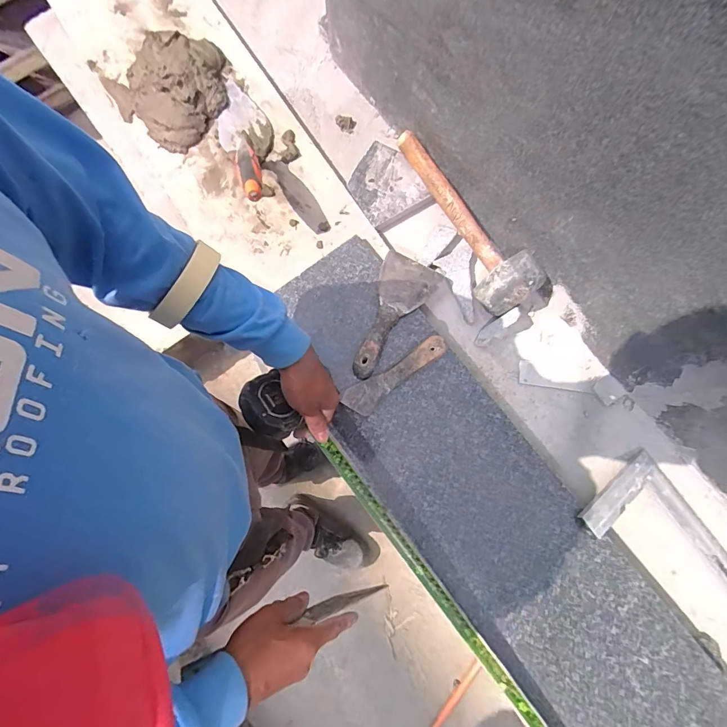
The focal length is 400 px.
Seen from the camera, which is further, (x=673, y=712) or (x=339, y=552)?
(x=339, y=552)

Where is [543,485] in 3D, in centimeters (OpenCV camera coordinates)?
(25.3, 17.2, 55.9)

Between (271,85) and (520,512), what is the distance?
81.0 cm

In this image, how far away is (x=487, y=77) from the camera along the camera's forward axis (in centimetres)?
46.7

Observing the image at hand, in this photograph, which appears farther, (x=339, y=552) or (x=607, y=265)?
(x=339, y=552)

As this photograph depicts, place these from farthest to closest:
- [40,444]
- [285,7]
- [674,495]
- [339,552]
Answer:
[339,552], [285,7], [674,495], [40,444]

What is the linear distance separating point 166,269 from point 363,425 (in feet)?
1.08

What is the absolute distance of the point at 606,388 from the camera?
61.9 centimetres

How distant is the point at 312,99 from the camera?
0.71m

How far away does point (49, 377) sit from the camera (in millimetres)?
181

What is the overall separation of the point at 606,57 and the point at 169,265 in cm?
43.0

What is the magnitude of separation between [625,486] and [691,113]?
1.525 ft

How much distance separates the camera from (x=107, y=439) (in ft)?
0.71

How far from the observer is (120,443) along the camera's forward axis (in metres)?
0.23

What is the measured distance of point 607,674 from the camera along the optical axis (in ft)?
1.70

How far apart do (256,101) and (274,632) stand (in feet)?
2.59

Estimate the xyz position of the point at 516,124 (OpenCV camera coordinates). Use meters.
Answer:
(0.183, -0.285, 0.474)

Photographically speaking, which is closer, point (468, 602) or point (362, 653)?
point (468, 602)

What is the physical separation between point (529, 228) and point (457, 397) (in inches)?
10.26

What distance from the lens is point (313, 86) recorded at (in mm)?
717

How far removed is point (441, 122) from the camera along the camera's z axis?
22.59 inches

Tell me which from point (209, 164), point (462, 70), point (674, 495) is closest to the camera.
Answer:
point (462, 70)

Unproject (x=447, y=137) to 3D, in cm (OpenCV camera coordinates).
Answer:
(12.3, -33.3, 58.6)
